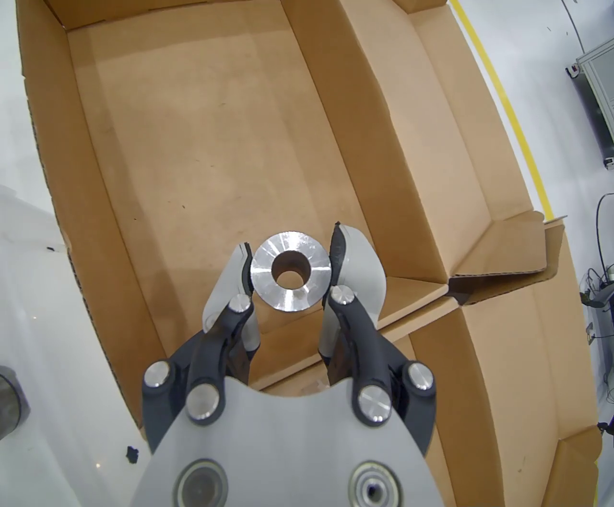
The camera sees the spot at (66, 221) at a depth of 11.8 centimetres.
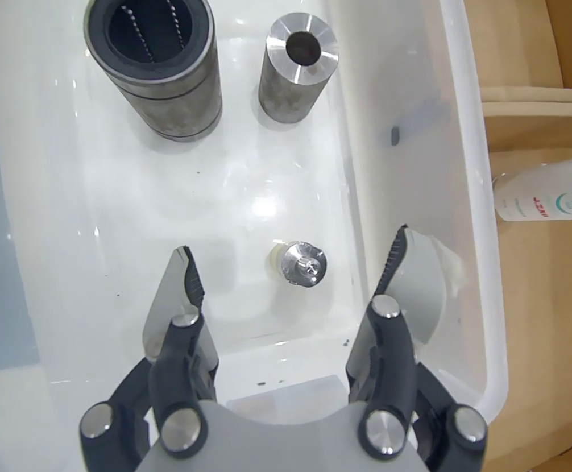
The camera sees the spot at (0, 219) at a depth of 15.9 centimetres.
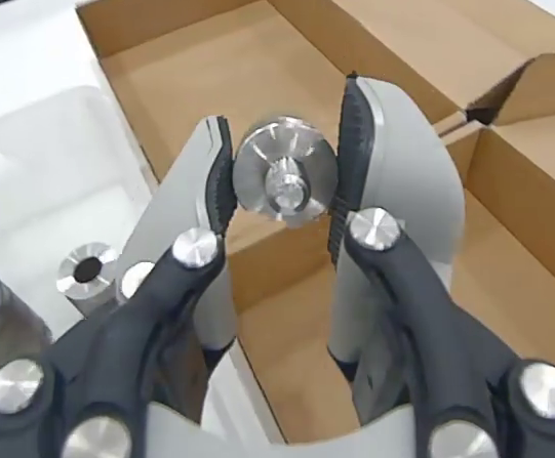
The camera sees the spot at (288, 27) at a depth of 51.0 centimetres.
